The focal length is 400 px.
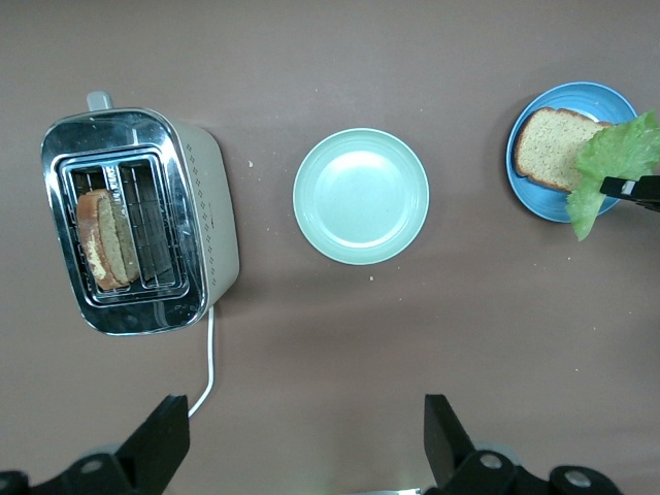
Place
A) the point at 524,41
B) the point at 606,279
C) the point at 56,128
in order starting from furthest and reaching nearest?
the point at 606,279, the point at 524,41, the point at 56,128

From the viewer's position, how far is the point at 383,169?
593 mm

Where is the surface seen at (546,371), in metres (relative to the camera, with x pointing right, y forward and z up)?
(0.355, 0.663, -0.200)

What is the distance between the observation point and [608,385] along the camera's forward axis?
0.67m

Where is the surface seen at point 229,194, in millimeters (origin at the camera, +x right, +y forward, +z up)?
(-156, 598, 86)

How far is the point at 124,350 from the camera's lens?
0.66m

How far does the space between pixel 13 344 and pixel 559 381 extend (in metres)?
0.91

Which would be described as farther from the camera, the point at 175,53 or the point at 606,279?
the point at 606,279

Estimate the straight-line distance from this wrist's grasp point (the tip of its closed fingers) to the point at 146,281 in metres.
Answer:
0.36

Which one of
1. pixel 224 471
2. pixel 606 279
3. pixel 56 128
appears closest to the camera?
pixel 56 128

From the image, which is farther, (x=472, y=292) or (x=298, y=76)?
(x=472, y=292)

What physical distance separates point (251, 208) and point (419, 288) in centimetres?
29.1

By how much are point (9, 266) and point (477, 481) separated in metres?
0.77

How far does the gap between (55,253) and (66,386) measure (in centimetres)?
23.0

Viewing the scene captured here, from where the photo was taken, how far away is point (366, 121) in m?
0.59

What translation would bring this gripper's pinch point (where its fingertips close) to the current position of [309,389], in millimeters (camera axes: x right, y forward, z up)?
(-29, 505, -168)

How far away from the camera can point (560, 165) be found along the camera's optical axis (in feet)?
1.88

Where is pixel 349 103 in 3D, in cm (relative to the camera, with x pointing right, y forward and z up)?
(2.3, 58.4, 21.7)

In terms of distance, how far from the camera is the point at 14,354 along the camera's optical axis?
2.163 ft

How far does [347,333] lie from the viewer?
65.1 centimetres

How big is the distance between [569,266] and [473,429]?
12.48 inches

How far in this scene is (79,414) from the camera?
680mm

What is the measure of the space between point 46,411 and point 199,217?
518 millimetres

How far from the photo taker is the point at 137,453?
0.374ft

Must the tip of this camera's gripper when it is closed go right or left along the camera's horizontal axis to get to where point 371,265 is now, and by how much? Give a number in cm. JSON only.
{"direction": "right", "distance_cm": 7.1}

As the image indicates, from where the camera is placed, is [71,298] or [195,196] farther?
[71,298]

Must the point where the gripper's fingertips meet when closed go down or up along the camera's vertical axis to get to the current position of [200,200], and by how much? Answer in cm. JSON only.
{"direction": "up", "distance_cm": 12.1}
